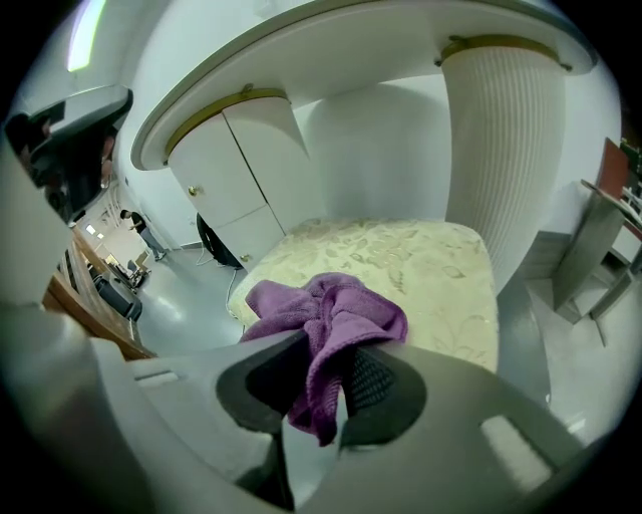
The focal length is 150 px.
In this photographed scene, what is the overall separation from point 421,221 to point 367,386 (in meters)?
0.219

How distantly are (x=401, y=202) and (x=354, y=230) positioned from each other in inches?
23.29

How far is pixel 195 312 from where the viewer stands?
102.1 centimetres

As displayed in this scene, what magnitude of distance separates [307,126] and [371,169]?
34.5cm

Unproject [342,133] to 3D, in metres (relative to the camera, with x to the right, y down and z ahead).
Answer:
(0.084, -0.517, 0.538)

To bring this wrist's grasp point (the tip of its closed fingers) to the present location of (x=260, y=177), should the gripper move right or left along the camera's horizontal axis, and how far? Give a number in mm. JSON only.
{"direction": "left", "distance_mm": 131}

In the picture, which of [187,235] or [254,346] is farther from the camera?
[187,235]

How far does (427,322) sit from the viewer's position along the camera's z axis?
0.345 ft

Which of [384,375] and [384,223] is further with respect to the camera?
[384,223]

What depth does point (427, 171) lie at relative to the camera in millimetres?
531

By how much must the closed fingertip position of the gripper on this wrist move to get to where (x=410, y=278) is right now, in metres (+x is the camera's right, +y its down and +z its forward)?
(0.096, -0.029, 0.033)

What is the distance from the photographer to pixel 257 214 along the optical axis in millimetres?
341

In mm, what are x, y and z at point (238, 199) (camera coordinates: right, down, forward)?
(-192, -127, 307)

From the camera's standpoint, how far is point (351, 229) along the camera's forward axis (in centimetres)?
23.6

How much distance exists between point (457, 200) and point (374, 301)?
428mm

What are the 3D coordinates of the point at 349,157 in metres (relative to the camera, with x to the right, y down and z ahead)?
(0.120, -0.437, 0.602)

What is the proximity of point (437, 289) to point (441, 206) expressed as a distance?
72.7 centimetres

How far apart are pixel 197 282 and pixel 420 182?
1944 mm

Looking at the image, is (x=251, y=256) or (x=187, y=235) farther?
(x=187, y=235)

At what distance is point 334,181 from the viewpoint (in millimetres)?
699

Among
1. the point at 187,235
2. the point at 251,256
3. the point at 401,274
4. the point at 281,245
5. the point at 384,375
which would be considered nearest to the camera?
the point at 384,375

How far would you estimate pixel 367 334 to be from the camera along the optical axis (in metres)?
0.084

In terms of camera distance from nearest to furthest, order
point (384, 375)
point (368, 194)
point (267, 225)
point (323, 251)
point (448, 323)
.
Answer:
1. point (384, 375)
2. point (448, 323)
3. point (323, 251)
4. point (267, 225)
5. point (368, 194)

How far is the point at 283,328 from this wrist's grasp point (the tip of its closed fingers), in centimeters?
2.3

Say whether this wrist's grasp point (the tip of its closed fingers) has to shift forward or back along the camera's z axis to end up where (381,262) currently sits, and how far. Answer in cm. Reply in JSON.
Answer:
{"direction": "forward", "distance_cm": 6.0}

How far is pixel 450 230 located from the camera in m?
0.166

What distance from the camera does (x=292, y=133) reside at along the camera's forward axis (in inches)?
12.55
